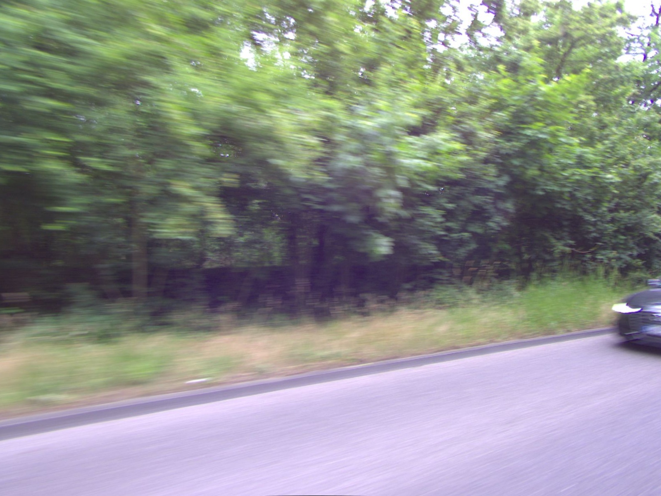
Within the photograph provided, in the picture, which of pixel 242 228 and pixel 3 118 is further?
pixel 242 228

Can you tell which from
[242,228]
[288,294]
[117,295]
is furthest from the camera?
[288,294]

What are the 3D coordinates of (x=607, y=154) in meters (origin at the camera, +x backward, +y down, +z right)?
(-11.59, -2.49, 7.71)

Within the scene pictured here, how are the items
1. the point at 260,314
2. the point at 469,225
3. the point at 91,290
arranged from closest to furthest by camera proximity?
the point at 91,290 → the point at 260,314 → the point at 469,225

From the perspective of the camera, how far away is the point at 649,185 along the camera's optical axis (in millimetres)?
11482

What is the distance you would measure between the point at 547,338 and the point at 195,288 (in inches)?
255

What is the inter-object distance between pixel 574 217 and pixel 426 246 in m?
6.77

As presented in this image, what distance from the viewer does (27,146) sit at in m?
4.34

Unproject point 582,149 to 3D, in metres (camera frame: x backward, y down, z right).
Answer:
(-9.85, -2.23, 5.97)

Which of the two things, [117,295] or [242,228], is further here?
[242,228]

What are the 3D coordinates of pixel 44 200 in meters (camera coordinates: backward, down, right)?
(-4.93, -0.56, -3.54)

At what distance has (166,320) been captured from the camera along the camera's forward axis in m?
6.73

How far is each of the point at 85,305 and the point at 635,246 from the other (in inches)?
588

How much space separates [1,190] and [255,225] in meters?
3.89

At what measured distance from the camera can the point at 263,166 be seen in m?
6.35

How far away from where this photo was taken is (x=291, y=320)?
714cm

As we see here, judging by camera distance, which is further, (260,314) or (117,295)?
(260,314)

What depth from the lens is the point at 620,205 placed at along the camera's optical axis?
11904 mm

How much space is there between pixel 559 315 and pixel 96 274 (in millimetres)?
8709

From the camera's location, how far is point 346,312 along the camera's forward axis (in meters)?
8.25

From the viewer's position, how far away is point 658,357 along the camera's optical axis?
20.1ft

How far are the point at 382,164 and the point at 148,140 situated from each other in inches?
162

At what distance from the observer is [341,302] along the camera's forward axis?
820cm
